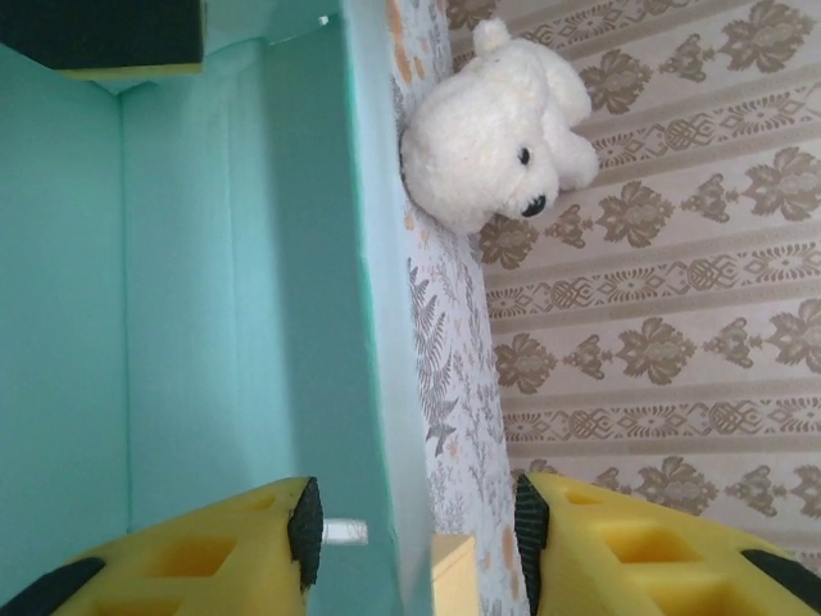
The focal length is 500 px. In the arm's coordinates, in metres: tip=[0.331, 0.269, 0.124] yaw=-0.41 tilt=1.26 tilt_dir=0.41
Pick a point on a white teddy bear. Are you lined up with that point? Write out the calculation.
White teddy bear: at (491, 146)
Spot straight below the gripper: (62, 498)
Offset right in the picture ≈ 0.196 m
Offset up in the picture ≈ 0.222 m
Picture right, in the arm's axes = (cos(yaw), sin(yaw)) = (cos(-0.41), sin(-0.41)) = (0.917, -0.399)
Picture up, in the arm's axes = (-sin(yaw), cos(yaw)) = (0.399, 0.917)
Move = offset right · picture right + offset up · picture up = 0.196 · (0.917, -0.399) + 0.222 · (0.399, 0.917) = (0.268, 0.125) m
Goal = tip + move = (0.331, 0.269) + (0.268, 0.125) = (0.599, 0.394) m
Distance to move = √(0.268² + 0.125²) = 0.296 m
Lined up (within 0.02 m)? 0.296 ≥ 0.02, so no
